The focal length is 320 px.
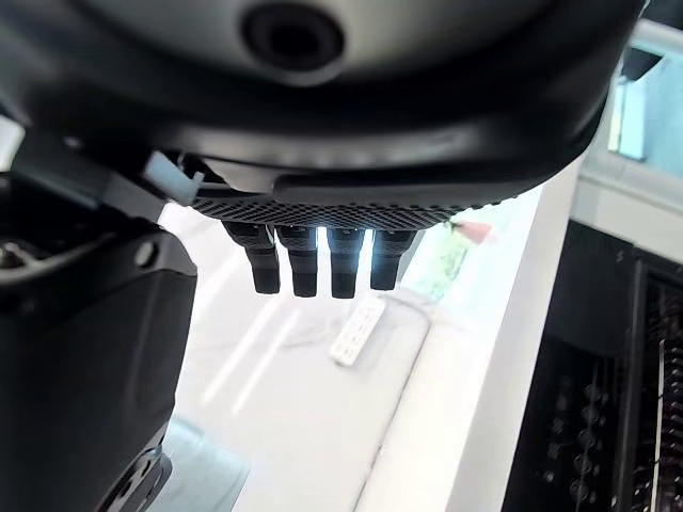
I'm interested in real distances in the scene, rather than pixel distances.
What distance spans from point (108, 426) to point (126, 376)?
0.010 metres

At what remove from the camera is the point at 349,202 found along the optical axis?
0.232ft

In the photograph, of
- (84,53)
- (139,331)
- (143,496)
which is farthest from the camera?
(143,496)

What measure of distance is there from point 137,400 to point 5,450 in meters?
0.021

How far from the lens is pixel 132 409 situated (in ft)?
0.214

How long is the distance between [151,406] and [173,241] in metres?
0.036

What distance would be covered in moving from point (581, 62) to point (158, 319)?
8.3 centimetres

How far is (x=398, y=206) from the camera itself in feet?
0.244

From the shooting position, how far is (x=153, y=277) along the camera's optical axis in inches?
2.42

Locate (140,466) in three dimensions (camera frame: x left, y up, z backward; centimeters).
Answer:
(4.7, -4.7, -7.6)

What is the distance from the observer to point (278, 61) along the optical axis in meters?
0.044

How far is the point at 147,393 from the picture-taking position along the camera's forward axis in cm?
6.7

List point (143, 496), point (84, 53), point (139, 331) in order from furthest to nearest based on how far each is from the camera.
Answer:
point (143, 496) > point (139, 331) > point (84, 53)

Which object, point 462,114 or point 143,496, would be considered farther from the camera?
point 143,496

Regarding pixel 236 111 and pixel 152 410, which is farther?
pixel 152 410

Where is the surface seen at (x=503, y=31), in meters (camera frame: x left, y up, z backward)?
(-0.021, 0.030, -0.040)

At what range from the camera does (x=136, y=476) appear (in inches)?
3.01

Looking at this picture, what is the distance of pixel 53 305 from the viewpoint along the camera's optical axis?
45 mm

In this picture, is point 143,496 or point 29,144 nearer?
point 29,144

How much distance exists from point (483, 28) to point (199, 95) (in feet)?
0.127

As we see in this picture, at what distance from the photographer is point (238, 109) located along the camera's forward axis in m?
0.048

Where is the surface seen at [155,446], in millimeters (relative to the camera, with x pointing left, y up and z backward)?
(46, -44, -80)

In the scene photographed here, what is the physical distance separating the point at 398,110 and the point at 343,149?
1.1cm
